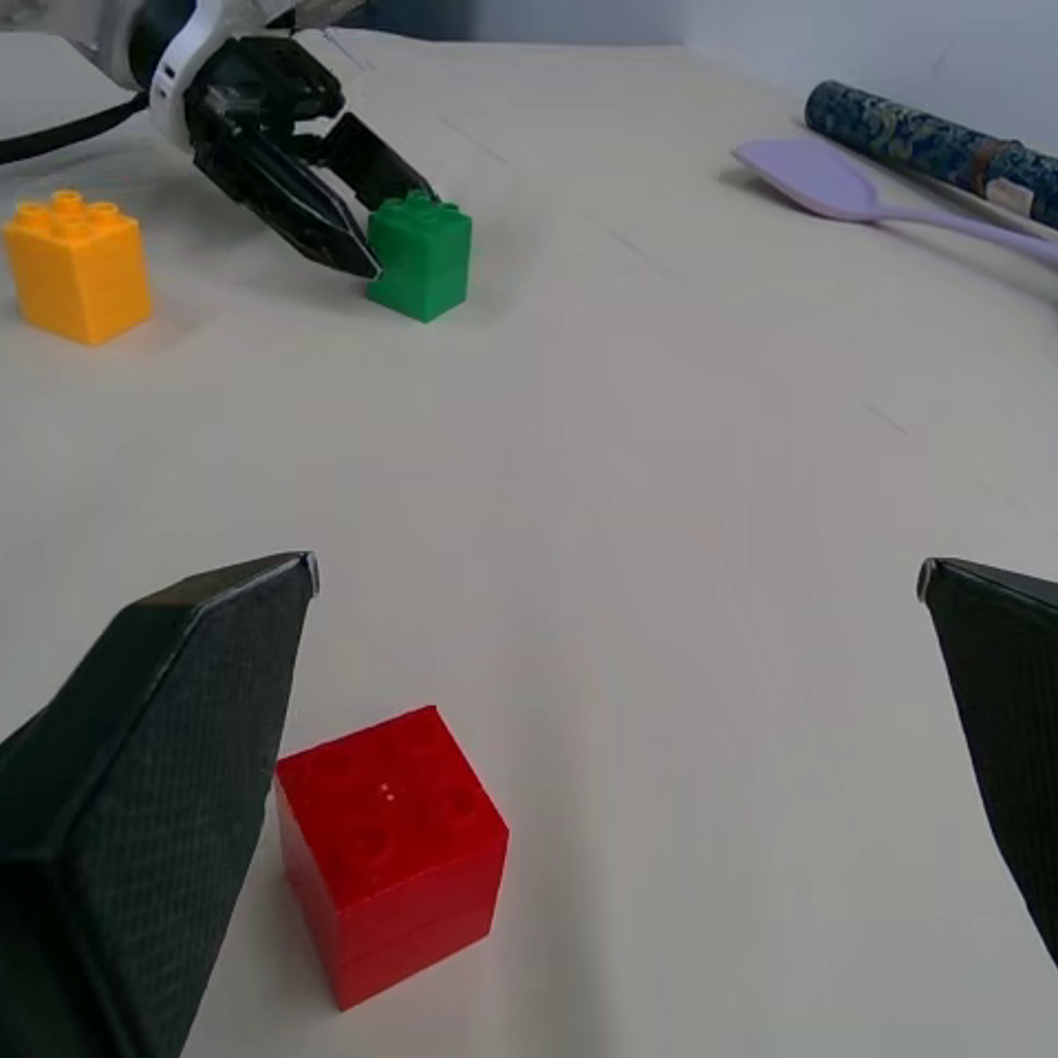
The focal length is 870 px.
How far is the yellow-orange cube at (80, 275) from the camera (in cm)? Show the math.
True size ≈ 4.9 cm
Edges: (60, 190), (97, 342)
Apparent size = √((97 - 60)² + (342 - 190)²) = 156 px
Distance = focal length · true size / apparent size = 870 · 4.9 / 156 = 27.3 cm
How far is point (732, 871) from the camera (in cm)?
17.9
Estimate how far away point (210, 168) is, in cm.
32.7
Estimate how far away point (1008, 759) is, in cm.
8.3
